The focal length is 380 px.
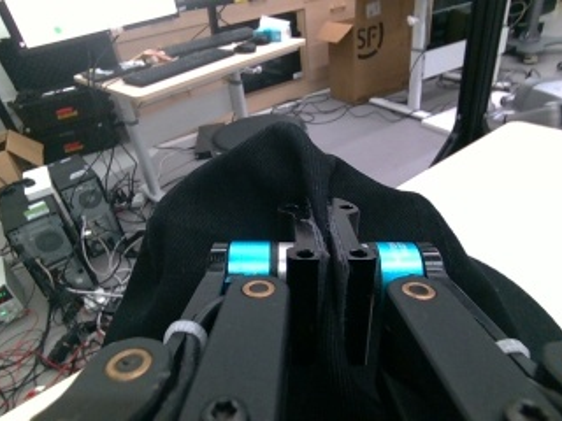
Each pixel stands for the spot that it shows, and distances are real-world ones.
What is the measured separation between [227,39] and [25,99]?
1.463 metres

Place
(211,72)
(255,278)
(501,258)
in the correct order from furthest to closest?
(211,72)
(501,258)
(255,278)

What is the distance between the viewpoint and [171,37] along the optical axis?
219.9 centimetres

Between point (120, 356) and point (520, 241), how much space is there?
0.517 meters

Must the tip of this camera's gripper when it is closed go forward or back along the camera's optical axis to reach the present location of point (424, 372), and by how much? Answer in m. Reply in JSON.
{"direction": "back", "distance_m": 0.056}

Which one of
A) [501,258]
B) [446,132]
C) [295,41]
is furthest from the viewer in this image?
[446,132]

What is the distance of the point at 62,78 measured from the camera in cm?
242.5

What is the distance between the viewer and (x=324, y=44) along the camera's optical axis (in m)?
2.861

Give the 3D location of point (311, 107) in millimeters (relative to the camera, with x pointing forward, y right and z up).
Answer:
(2733, 219, 736)

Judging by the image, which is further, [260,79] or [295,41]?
[260,79]

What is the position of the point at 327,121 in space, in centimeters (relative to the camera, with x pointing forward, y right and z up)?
(249.8, 30.4, 58.0)

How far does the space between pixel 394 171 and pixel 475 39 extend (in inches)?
27.54

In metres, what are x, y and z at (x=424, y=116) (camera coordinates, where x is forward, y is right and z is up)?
(2.313, 0.867, 0.570)

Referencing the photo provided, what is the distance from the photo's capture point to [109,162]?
7.695 ft

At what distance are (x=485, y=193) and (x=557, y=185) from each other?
0.105m

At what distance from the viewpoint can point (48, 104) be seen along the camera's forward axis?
2298 millimetres

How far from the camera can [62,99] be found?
7.619 feet

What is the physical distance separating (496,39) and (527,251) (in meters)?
1.147

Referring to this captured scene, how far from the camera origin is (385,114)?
247.1cm

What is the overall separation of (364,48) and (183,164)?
141.5cm

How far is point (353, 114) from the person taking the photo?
253.5cm

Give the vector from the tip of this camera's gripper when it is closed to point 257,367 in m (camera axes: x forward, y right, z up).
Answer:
(-0.061, -0.012, -0.014)

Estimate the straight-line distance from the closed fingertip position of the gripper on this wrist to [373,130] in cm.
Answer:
229.8

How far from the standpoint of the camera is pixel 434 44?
2.226m

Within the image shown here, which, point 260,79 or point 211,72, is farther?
point 260,79

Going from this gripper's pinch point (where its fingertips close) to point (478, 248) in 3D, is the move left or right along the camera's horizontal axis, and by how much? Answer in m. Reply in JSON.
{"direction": "right", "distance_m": 0.232}

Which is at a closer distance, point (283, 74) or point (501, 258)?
point (501, 258)
